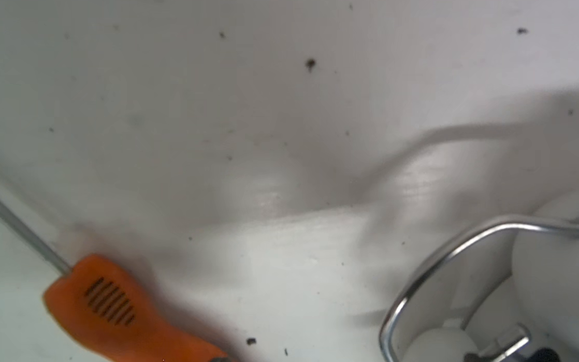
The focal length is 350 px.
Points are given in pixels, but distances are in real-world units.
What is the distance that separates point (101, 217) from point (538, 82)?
0.408 feet

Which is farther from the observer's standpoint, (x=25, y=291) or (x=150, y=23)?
(x=25, y=291)

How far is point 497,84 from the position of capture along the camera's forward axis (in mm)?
83

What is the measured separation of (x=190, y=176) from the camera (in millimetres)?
101

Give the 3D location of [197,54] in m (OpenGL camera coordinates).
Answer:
(-0.021, 0.028, -0.086)

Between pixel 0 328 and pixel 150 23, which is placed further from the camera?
pixel 0 328

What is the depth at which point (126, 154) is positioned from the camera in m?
0.098

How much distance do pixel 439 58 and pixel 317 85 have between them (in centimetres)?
3.1

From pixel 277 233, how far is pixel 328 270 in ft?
0.071

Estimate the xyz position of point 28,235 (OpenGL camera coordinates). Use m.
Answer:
(-0.070, -0.014, -0.110)

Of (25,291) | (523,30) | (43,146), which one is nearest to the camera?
(523,30)

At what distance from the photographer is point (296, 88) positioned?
3.45 inches

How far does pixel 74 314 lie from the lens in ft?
0.336

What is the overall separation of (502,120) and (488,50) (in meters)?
0.019

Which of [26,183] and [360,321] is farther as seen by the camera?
[360,321]

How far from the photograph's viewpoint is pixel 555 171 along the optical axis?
94mm

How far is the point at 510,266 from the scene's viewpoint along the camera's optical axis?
4.42 inches

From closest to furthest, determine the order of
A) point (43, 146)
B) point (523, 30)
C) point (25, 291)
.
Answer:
point (523, 30)
point (43, 146)
point (25, 291)

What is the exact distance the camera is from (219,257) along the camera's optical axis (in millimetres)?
113

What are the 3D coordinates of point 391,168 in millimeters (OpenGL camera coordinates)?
(30, 3, -97)

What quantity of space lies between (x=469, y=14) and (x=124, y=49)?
0.264 ft

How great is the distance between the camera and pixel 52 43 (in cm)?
8.6

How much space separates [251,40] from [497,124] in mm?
68
